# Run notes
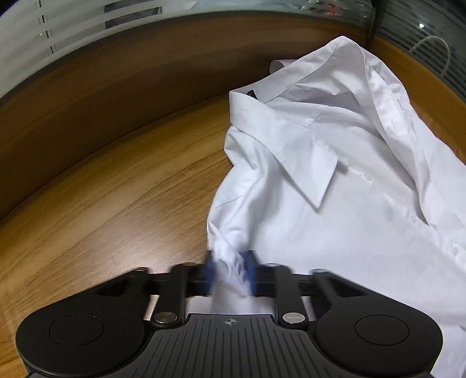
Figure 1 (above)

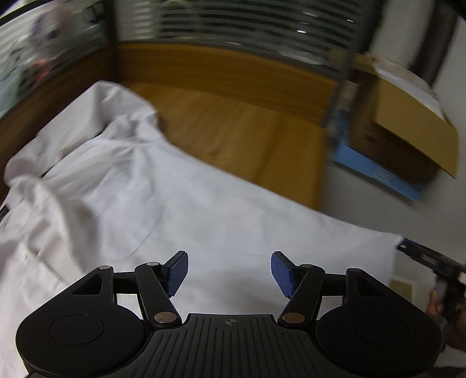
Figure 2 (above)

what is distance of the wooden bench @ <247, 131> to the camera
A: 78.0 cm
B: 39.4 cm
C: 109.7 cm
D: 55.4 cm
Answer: B: 39.4 cm
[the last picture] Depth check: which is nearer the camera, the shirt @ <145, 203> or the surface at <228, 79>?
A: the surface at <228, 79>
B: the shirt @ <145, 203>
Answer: B: the shirt @ <145, 203>
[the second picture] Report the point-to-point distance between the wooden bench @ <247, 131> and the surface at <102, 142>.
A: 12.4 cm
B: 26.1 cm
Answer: B: 26.1 cm
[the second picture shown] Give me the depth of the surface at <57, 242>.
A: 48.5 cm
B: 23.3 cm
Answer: B: 23.3 cm
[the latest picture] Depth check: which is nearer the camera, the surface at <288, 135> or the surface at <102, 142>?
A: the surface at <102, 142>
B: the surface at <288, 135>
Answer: A: the surface at <102, 142>
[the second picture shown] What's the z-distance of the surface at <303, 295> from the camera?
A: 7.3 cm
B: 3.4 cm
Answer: A: 7.3 cm
